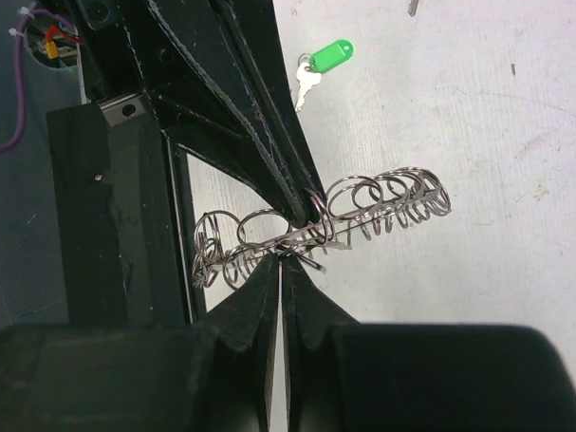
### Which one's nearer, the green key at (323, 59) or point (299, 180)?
point (299, 180)

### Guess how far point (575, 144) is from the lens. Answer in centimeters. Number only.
36.0

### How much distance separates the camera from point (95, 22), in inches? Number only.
4.9

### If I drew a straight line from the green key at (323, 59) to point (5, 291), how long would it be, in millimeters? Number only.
442

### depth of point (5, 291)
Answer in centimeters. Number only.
42.5

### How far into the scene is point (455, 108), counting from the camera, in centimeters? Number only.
37.6

